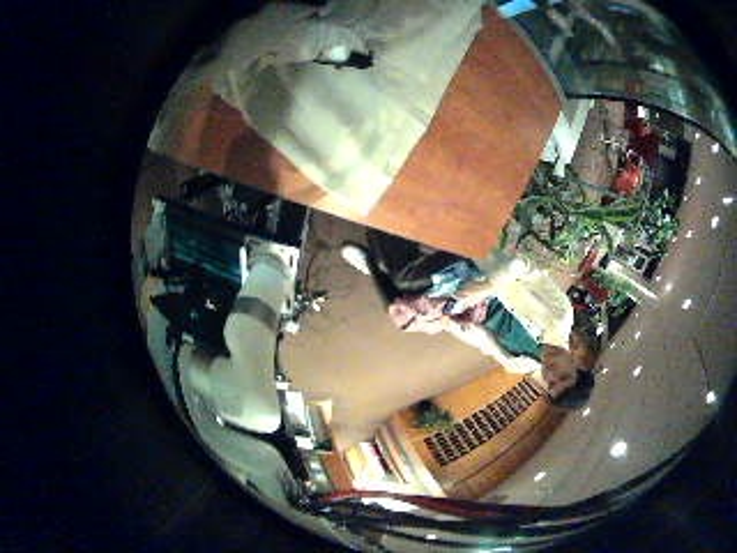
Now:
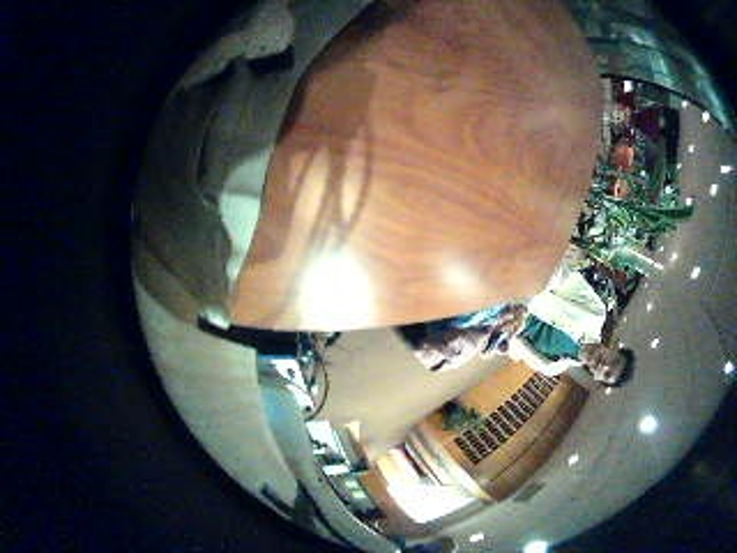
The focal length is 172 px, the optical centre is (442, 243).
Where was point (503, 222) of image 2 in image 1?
[424, 183]
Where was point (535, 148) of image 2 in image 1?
[448, 146]
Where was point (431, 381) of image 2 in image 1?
[410, 372]
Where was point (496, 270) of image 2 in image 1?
[423, 213]
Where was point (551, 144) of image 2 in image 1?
[466, 143]
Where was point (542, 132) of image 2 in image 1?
[455, 137]
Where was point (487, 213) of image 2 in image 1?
[412, 175]
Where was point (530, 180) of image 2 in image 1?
[445, 163]
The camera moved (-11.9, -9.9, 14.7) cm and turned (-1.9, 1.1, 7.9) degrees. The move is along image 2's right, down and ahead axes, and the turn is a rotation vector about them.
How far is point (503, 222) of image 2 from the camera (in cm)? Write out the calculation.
Same point in image 1: (424, 183)
Lens distortion: small
Without the rotation = (424, 183) rotated by (1.9, -1.1, -7.9) degrees = (412, 180)
Parallax in x = 412 - 503 = -91 px
Pixels from centre = 412 - 442 = -30 px
Depth = (focal length × move right - pixels from centre × move ahead) / parallax = (172 × (-11.9) - (-30) × 14.7) / (-91) = (-2046.8 - (-441)) / (-91) = -1605.8 / (-91) = 17.6 cm
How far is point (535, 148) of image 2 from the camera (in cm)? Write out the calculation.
Same point in image 1: (448, 146)
Lens distortion: too large to triangulate
Depth by eye ≈ 15.5 cm
